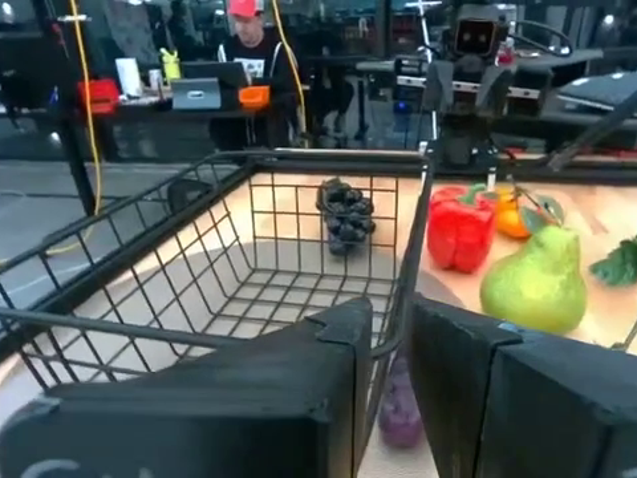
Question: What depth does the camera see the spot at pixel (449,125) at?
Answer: In this image, the depth of the spot at pixel (449,125) is roughly 640 millimeters.

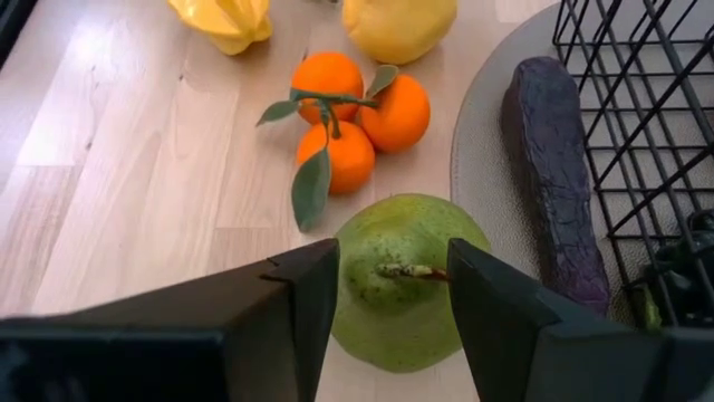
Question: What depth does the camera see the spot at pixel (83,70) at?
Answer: In this image, the depth of the spot at pixel (83,70) is roughly 276 millimeters.

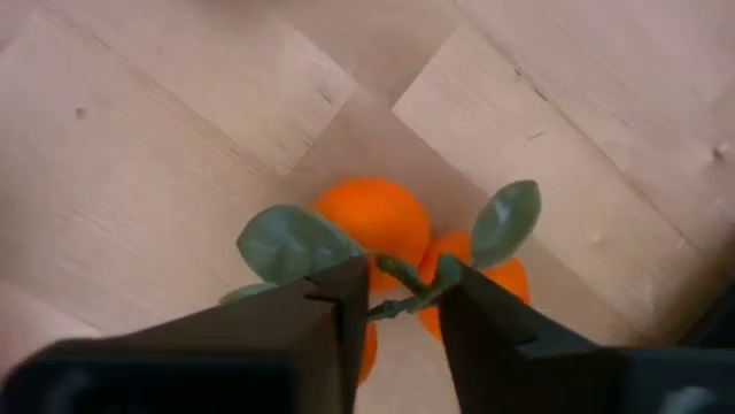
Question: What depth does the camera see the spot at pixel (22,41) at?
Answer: In this image, the depth of the spot at pixel (22,41) is roughly 128 millimeters.

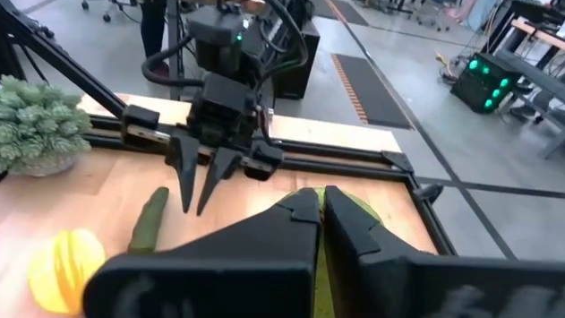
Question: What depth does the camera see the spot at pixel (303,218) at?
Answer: In this image, the depth of the spot at pixel (303,218) is roughly 67 millimeters.

